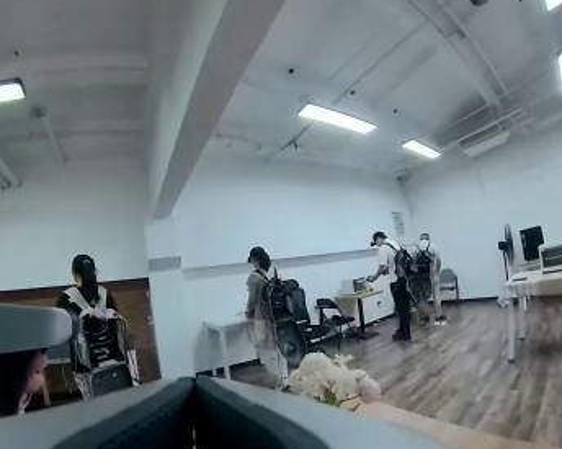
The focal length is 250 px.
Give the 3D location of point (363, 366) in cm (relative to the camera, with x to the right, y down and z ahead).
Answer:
(104.6, 158.5, 268.8)

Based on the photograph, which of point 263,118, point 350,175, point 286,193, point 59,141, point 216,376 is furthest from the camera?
point 350,175

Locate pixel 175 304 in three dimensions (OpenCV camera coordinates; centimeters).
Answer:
(-121.8, 95.4, 263.4)

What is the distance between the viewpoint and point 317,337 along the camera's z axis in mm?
3053

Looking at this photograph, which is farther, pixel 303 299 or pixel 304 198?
pixel 304 198

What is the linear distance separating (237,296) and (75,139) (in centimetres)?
290.2

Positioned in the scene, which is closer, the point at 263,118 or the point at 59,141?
the point at 59,141

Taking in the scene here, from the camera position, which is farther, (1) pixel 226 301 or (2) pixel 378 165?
(2) pixel 378 165

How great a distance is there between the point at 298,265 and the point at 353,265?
1.263m

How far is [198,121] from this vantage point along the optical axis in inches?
51.72

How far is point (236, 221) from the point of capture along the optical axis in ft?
11.242

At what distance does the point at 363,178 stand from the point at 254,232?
2.923 meters

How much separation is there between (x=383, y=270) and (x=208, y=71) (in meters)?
3.582

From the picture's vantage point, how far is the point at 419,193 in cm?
568.6

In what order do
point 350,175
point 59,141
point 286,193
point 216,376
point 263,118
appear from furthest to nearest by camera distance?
point 350,175, point 286,193, point 263,118, point 216,376, point 59,141

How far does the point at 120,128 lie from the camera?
2.447 meters

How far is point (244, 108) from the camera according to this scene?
118.63 inches

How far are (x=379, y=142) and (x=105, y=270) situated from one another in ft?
16.196

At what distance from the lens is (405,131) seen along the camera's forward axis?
4.522 metres

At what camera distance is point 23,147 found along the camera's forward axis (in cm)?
180.6

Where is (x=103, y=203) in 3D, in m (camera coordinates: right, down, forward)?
(-2.105, -0.327, 2.485)

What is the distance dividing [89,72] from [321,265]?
3940 mm

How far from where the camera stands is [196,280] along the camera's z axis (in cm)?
296.5
